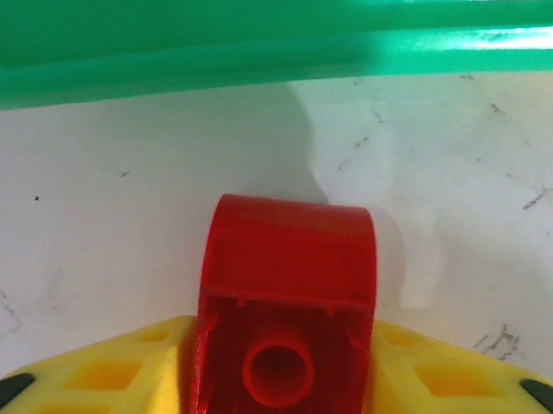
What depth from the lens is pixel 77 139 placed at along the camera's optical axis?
92 millimetres

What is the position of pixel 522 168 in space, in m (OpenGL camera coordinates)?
(0.056, 0.009, -0.089)

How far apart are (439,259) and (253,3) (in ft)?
0.24

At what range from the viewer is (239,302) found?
0.07 meters

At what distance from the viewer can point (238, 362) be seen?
0.08 m

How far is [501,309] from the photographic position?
3.60 inches

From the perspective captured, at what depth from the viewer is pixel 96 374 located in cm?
7.0

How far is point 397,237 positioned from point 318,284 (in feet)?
0.10

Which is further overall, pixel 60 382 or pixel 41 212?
pixel 41 212

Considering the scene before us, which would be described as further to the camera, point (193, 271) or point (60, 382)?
point (193, 271)

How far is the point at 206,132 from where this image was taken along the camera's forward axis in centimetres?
9.1

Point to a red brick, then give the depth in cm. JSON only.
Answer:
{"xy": [289, 249], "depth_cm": 7.3}

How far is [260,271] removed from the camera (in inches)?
2.84

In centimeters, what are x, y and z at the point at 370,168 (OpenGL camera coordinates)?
(2.2, 0.9, -9.0)

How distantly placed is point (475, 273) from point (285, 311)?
4.8 centimetres

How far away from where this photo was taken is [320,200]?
9.1 centimetres

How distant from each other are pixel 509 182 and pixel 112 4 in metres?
0.10
